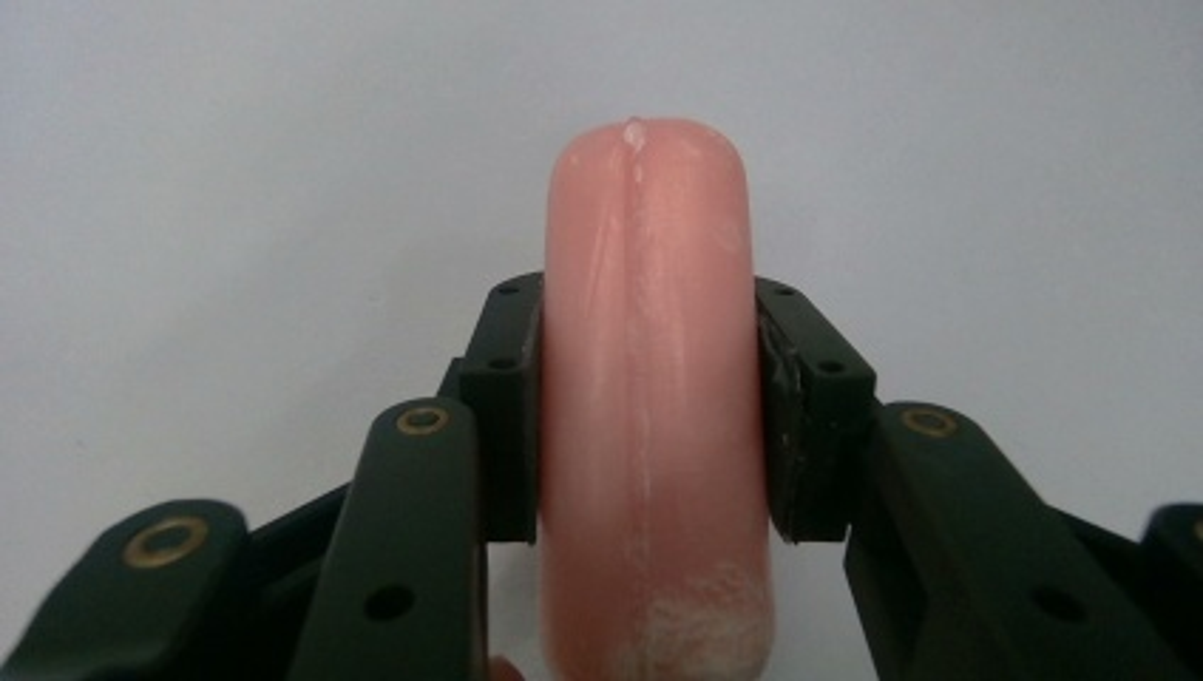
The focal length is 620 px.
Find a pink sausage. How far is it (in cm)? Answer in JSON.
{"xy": [653, 537], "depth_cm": 6.6}
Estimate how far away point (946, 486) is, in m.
0.062
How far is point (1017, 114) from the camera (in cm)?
14.9
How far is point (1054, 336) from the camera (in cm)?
13.7
